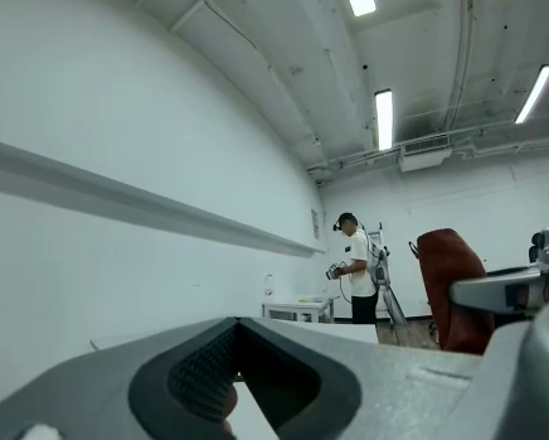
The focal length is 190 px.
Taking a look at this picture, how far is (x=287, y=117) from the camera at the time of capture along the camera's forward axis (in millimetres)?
2477

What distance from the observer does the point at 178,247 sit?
108.4 centimetres

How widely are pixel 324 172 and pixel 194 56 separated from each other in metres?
3.071

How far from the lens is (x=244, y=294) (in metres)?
1.595

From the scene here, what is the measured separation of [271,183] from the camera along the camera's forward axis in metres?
2.152

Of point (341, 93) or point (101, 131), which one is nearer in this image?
point (101, 131)

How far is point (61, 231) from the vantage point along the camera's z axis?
19.70 inches

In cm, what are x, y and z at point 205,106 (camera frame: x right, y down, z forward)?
(-53.6, -95.6, 137.2)

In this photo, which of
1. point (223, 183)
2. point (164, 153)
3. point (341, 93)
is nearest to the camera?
point (164, 153)

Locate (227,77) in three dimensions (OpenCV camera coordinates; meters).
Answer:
(-0.451, -1.567, 1.751)

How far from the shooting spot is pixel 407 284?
3124mm

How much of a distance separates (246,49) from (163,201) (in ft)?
5.647

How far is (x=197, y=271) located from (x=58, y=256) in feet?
2.710

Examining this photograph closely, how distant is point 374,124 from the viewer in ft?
9.547

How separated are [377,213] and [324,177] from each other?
1295 millimetres

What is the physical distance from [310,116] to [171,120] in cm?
224.0

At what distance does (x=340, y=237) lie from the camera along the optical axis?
3.886 metres

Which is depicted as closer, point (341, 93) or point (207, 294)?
point (207, 294)

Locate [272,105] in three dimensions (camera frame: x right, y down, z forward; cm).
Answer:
(2.1, -146.0, 223.6)

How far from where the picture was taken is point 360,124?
9.029 feet

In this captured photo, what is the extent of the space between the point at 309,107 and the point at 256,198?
5.693ft

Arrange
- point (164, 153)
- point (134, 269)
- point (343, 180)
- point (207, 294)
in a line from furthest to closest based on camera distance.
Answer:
point (343, 180)
point (207, 294)
point (164, 153)
point (134, 269)
